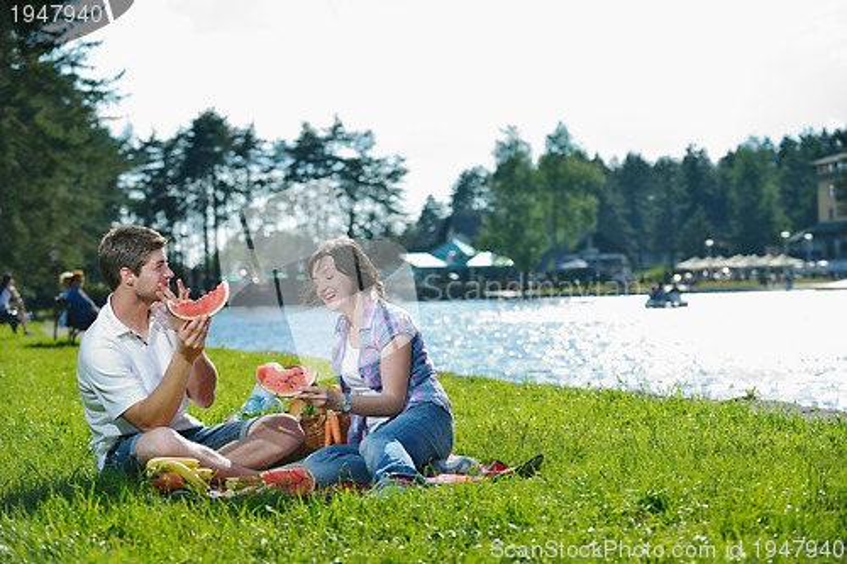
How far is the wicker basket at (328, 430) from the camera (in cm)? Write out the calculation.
Edges: (303, 430), (349, 420)
True size ≈ 27.1 cm
Size in the image = √((349 − 303)² + (430 − 420)²) = 47 px
Focal length ≈ 1030 px
Depth = focal length × true size / size in the image = 1030 × 27.1 / 47 = 593.9 cm
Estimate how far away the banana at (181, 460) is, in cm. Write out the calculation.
Edges: (146, 463), (199, 462)
True size ≈ 25.2 cm
Size in the image = √((199 − 146)² + (463 − 462)²) = 53 px
Depth = focal length × true size / size in the image = 1030 × 25.2 / 53 = 489.7 cm
